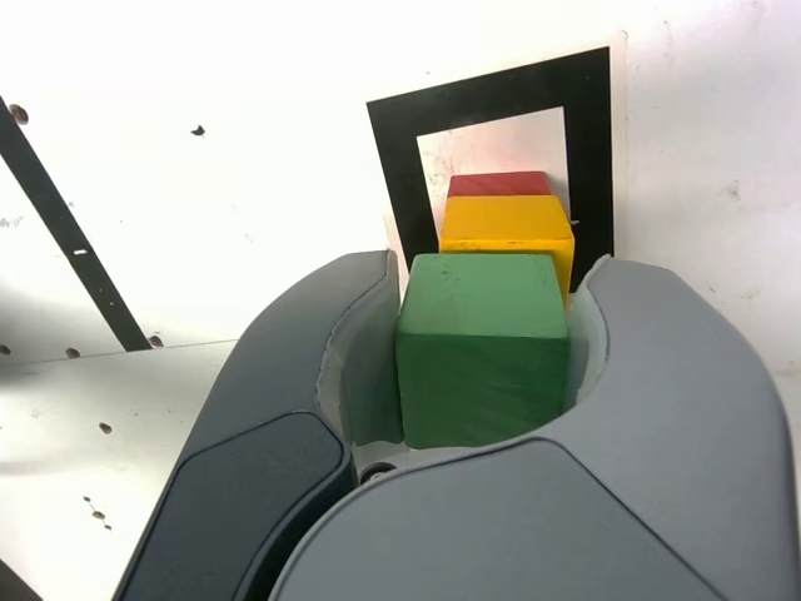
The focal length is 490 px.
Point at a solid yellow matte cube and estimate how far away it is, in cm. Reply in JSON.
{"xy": [482, 224], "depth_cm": 15.7}
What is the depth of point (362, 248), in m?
0.244
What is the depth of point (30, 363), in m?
0.324
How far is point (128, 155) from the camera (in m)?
0.236
